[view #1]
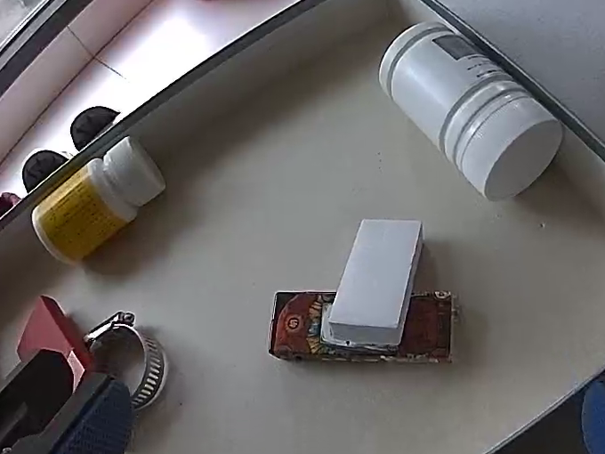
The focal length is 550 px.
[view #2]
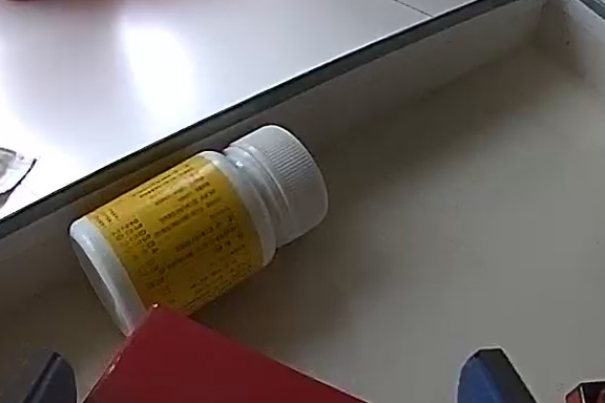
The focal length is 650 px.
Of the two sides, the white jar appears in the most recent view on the left.
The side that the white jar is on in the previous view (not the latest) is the right.
